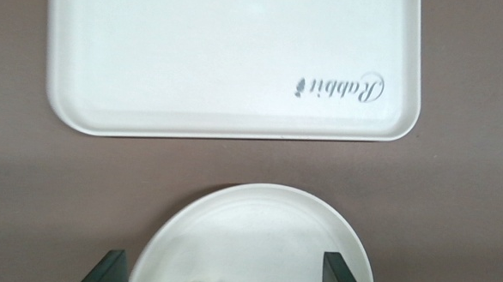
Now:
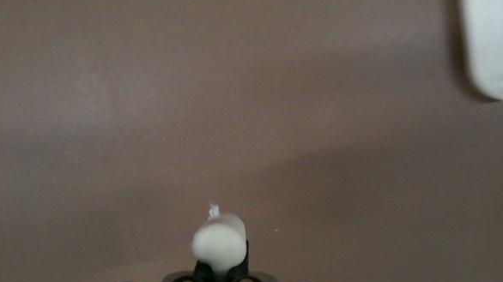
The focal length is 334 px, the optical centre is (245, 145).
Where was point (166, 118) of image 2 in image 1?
out of view
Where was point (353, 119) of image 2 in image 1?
out of view
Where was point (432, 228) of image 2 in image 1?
[1, 272]
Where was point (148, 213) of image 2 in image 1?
out of view
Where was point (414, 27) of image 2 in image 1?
[12, 42]
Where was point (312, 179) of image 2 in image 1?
out of view
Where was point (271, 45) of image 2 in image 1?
out of view
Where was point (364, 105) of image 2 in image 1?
out of view
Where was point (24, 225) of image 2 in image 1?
out of view
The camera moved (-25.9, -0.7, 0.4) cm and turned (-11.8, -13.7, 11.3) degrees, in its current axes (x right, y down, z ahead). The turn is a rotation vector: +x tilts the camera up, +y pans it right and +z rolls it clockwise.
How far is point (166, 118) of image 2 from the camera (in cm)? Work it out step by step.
Match in image 1: out of view, so can't triangulate
Depth: about 27.1 cm
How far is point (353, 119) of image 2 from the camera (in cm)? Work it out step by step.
Match in image 1: out of view, so can't triangulate
Depth: about 27.0 cm
